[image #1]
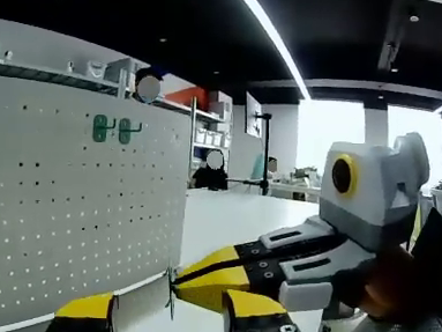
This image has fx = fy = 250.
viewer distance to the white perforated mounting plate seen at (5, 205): 0.2 metres
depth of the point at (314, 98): 5.5 metres
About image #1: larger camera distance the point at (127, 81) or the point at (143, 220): The point at (127, 81)
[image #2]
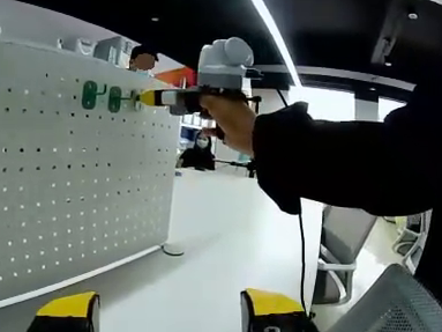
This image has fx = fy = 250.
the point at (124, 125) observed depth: 0.4 metres
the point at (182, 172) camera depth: 1.8 metres
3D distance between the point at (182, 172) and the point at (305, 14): 2.9 metres
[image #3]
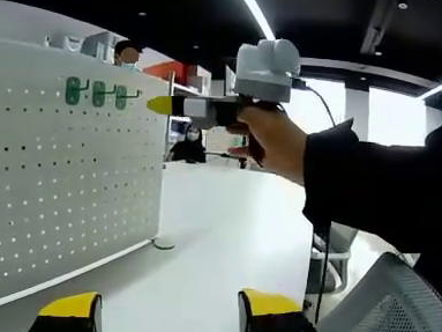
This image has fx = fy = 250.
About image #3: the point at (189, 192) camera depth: 1.1 metres
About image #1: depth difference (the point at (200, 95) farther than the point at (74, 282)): 4.6 metres
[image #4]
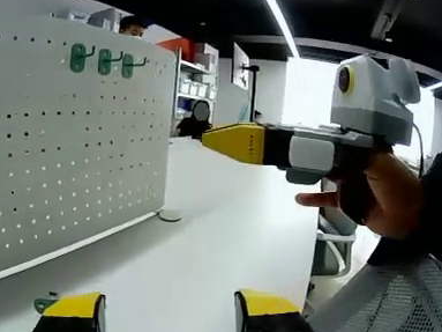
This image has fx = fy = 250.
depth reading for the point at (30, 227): 0.3 metres
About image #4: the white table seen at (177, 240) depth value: 0.5 metres
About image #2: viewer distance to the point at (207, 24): 3.4 metres
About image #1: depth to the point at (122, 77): 2.6 metres
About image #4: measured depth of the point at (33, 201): 0.3 metres
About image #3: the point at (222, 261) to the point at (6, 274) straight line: 0.4 metres
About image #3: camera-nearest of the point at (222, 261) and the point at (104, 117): The point at (104, 117)
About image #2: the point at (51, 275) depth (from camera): 0.3 metres
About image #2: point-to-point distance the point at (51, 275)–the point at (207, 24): 4.0 metres
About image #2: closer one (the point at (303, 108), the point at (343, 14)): The point at (303, 108)
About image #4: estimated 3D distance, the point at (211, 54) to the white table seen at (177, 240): 5.1 metres
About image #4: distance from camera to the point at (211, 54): 4.8 metres
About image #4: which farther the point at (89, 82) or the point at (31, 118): The point at (89, 82)
